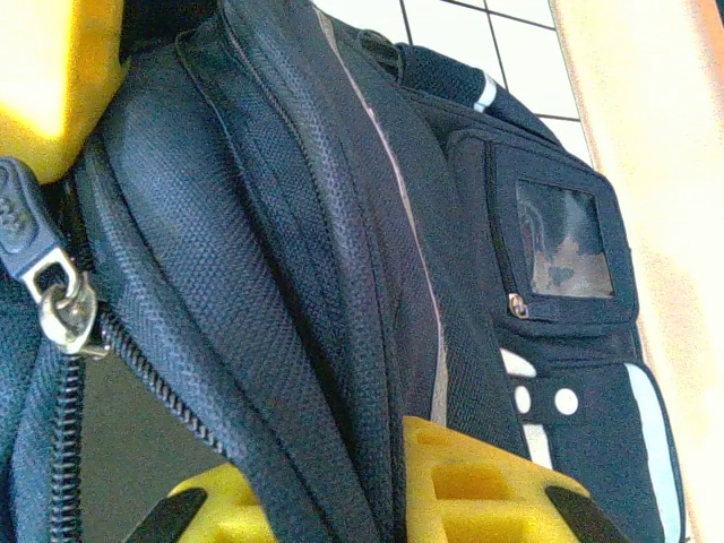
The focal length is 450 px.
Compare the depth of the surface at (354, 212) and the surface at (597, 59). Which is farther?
the surface at (597, 59)
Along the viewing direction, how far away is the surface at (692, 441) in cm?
42.1 cm
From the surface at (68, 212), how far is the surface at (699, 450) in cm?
53.3 cm
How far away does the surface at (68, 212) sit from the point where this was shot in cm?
7.8 cm
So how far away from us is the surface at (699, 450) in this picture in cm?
41.8 cm
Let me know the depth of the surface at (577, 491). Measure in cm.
6.2 cm
